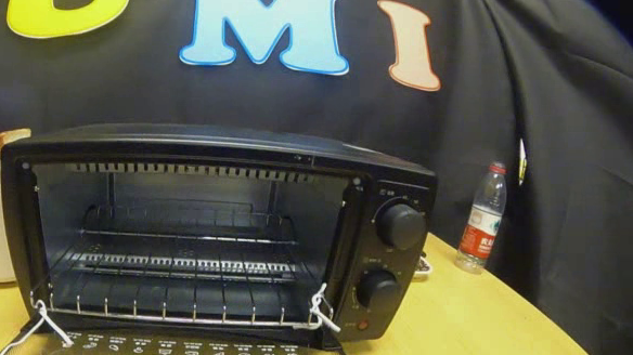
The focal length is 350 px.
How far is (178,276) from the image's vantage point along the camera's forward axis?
12.04 inches

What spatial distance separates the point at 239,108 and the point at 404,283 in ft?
1.707

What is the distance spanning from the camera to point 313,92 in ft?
2.453

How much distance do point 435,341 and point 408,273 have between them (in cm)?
12.8

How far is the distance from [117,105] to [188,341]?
21.47 inches

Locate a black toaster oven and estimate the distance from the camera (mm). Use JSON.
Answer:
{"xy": [208, 229], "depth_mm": 435}

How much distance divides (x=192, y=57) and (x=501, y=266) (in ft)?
2.974

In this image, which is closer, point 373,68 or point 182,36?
point 182,36

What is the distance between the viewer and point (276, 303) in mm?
286

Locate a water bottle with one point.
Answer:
(481, 219)

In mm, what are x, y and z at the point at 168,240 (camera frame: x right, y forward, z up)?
(-170, 379, -81)

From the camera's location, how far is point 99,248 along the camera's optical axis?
0.319 metres

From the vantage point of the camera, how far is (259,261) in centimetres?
36.9

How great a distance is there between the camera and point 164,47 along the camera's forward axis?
2.026 feet

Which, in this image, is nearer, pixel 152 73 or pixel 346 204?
pixel 346 204

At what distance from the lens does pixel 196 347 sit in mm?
239

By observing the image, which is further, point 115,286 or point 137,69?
point 137,69

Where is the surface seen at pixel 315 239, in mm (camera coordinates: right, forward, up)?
(0, 313, -62)

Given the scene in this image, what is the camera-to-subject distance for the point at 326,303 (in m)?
0.276
